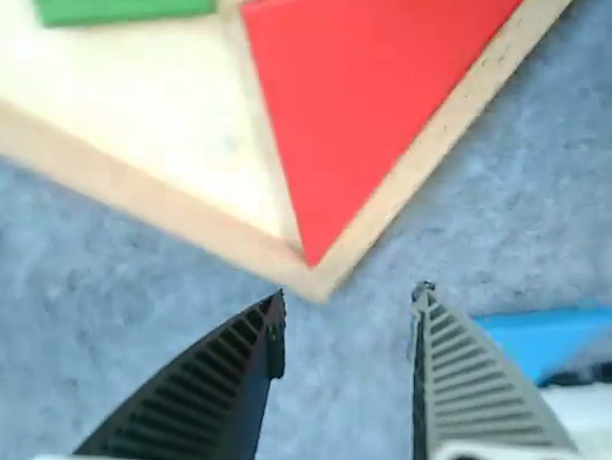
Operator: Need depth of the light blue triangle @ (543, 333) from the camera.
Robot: 16.8cm
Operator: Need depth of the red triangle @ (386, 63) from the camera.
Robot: 11.8cm
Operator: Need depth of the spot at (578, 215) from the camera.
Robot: 15.1cm
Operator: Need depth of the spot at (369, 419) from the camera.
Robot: 19.4cm
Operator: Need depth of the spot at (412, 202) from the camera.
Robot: 14.7cm
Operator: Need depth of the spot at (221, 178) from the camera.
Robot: 13.8cm
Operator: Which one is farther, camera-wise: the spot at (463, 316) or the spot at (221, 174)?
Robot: the spot at (221, 174)
